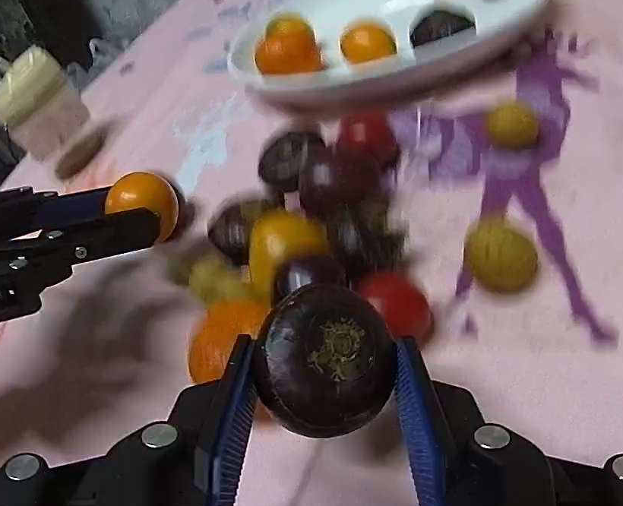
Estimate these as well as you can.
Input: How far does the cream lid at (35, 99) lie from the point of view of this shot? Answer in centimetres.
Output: It's roughly 35.6 cm from the lens.
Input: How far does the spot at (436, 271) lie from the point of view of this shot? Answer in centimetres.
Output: I'd estimate 18.1 cm.
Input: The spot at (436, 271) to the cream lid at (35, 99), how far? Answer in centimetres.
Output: I'd say 37.7 cm.
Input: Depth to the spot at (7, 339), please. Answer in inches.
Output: 11.1 in.
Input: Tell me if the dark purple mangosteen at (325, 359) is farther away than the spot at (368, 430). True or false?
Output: False
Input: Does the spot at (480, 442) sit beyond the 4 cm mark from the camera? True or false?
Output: True
